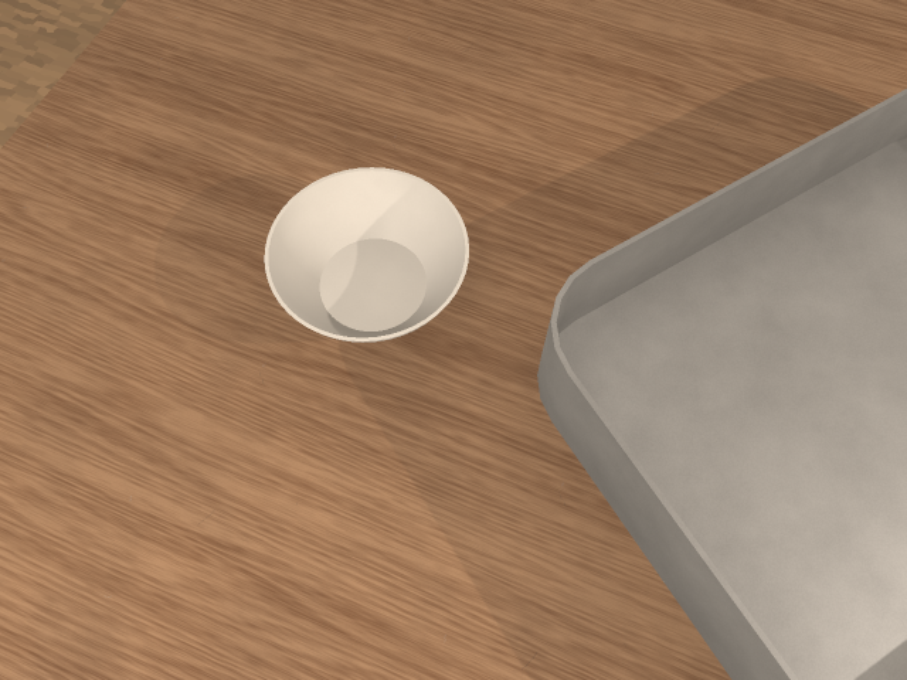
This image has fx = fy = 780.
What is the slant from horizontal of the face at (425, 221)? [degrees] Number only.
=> 58
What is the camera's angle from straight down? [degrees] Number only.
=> 26
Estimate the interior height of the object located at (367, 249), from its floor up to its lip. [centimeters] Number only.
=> 3.2
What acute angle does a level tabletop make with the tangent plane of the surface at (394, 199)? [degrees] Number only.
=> 59
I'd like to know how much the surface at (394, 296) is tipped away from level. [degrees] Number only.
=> 0
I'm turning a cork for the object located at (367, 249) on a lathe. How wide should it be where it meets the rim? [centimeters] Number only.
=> 9.3
